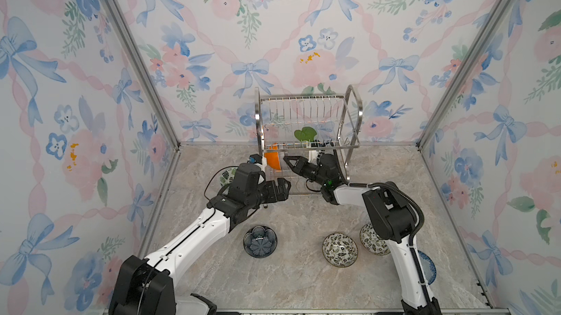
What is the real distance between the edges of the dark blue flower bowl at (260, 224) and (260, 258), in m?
0.111
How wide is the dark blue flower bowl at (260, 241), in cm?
11.4
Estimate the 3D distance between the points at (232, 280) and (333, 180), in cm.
47.2
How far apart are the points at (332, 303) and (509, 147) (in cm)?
72.4
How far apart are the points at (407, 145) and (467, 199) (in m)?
0.369
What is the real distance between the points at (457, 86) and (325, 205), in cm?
68.7
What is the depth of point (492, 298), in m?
0.852
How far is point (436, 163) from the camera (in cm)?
118.4
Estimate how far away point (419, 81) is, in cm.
102.4
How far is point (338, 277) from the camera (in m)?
0.850
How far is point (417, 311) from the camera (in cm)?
64.7
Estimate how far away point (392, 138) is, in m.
1.259
